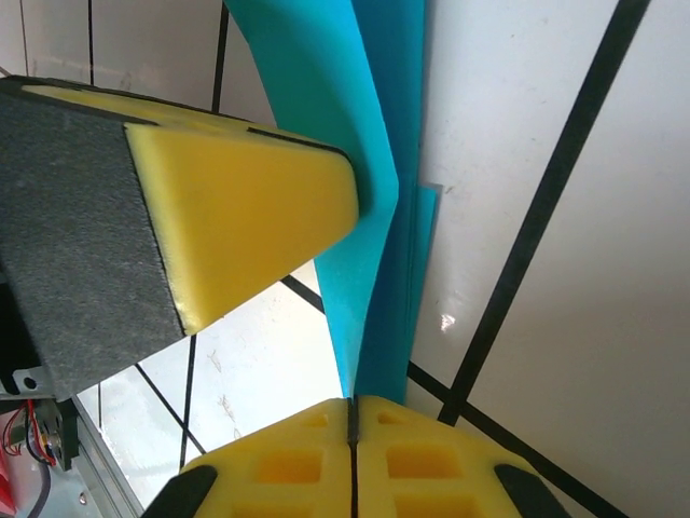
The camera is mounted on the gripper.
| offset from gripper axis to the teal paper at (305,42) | Left 1 cm, then up 7 cm. |
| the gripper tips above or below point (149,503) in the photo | Above. |
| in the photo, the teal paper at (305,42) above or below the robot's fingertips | Above. |
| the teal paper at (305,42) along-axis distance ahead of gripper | 3 cm. |
